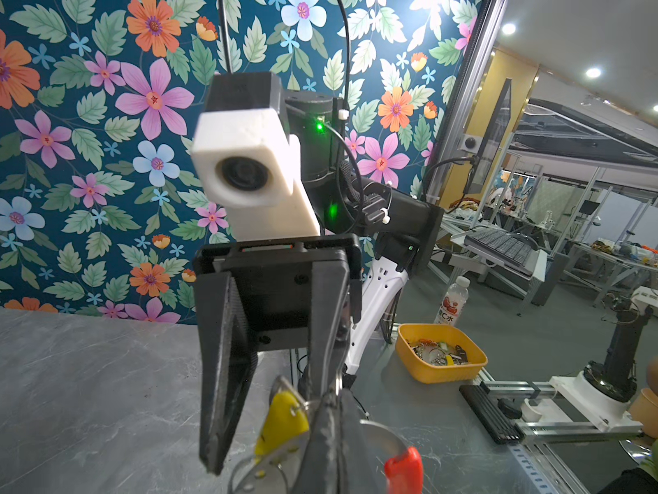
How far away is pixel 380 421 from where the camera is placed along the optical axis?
0.568 metres

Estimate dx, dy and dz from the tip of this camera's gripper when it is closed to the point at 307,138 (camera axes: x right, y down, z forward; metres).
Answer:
(-0.019, -0.129, 0.119)

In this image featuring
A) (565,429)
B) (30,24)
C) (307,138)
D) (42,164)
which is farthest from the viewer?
(565,429)

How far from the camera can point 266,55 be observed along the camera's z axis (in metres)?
0.576

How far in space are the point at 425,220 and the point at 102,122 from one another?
0.654m

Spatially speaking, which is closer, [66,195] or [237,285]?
[237,285]

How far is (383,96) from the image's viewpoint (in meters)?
0.640

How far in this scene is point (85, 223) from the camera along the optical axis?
2.076 feet

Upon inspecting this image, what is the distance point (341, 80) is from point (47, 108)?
578mm

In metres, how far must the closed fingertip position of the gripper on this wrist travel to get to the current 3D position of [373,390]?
0.612

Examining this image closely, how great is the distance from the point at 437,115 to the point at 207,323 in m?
0.717

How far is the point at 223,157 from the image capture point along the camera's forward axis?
0.111 metres

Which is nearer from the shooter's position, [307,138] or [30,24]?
[307,138]

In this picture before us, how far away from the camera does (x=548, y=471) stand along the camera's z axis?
556 millimetres

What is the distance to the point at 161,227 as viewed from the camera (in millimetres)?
666

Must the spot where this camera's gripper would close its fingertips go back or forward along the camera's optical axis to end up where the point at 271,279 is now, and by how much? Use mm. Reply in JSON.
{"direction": "forward", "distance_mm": 77}

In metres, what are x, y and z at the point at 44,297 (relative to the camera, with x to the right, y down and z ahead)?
(-0.665, 0.109, 0.669)

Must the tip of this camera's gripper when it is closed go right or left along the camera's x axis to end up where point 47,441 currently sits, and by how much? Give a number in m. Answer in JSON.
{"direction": "left", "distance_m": 0.410}

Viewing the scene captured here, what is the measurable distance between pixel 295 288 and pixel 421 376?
0.637 m

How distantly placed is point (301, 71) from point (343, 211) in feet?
1.510

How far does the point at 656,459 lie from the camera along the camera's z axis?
661mm

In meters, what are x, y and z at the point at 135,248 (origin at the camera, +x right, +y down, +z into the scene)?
(-0.455, 0.003, 0.671)

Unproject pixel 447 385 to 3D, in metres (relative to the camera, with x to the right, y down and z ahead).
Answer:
(0.313, 0.341, 0.711)

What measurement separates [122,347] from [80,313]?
8.61 inches

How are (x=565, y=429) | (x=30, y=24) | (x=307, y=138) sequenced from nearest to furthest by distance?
1. (x=307, y=138)
2. (x=30, y=24)
3. (x=565, y=429)

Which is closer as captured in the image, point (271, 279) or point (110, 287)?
point (271, 279)

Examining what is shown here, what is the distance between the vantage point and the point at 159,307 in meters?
0.731
